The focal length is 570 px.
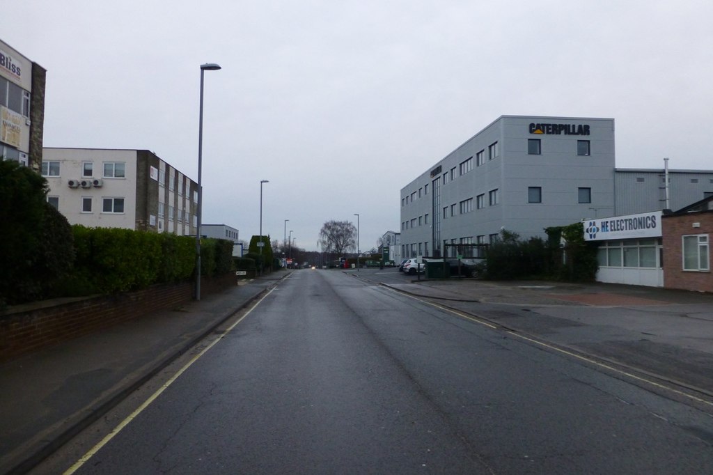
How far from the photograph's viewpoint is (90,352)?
31.7 feet

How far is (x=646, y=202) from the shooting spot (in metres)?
44.9

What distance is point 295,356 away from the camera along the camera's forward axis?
32.9 ft

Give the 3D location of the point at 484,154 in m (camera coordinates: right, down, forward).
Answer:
(10.85, -7.02, 48.44)

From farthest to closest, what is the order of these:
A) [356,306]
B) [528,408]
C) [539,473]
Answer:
[356,306]
[528,408]
[539,473]

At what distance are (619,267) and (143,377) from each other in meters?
28.8

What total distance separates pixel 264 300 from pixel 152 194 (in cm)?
3083

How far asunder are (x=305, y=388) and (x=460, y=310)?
12.2 m

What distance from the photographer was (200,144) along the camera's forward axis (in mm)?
21047

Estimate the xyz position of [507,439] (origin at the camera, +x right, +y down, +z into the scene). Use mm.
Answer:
(1451, 1938, 5496)

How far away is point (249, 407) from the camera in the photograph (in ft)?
22.0

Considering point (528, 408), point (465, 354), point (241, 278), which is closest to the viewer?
point (528, 408)

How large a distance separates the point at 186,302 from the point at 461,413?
15305 millimetres

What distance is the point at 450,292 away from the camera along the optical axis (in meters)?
27.9

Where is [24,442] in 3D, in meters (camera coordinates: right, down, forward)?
(-2.99, 1.85, 5.17)

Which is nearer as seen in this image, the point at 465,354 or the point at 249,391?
the point at 249,391

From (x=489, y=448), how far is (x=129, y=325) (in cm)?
1025

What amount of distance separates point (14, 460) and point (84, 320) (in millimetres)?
6987

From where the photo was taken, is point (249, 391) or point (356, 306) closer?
point (249, 391)

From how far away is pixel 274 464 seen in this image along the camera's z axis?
4840 millimetres

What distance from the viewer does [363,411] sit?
6504 millimetres

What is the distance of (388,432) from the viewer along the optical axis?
572cm

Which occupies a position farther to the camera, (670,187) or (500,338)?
(670,187)
